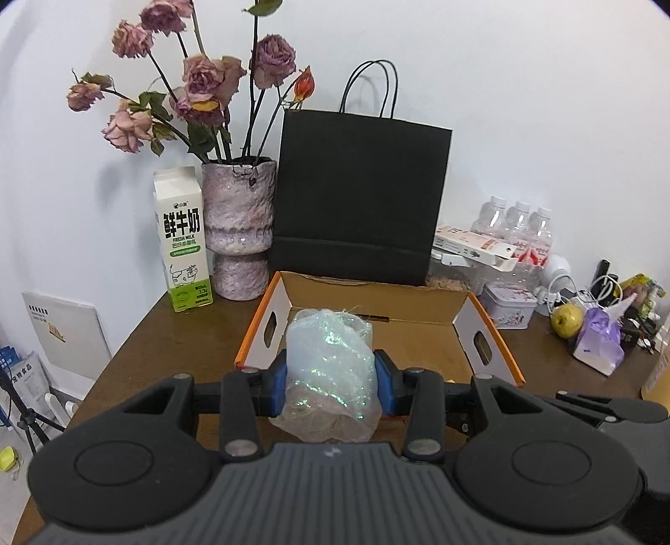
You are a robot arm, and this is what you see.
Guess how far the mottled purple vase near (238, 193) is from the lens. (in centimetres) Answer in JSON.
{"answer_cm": 44.2}
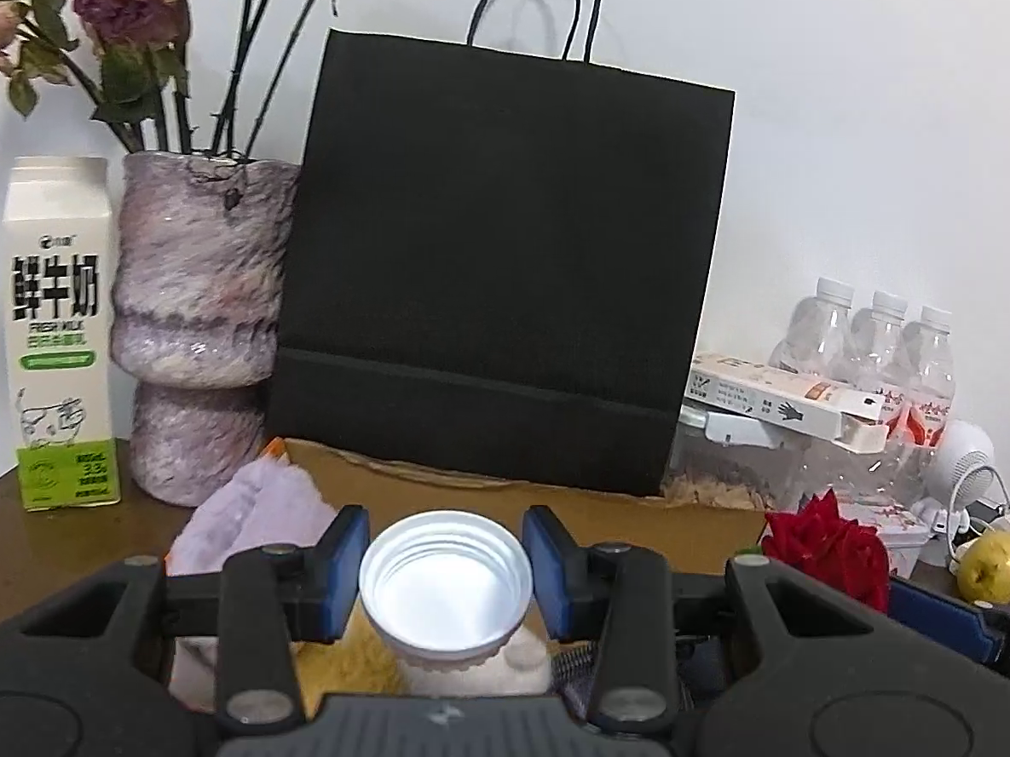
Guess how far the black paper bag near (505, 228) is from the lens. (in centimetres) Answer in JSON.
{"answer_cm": 36.2}
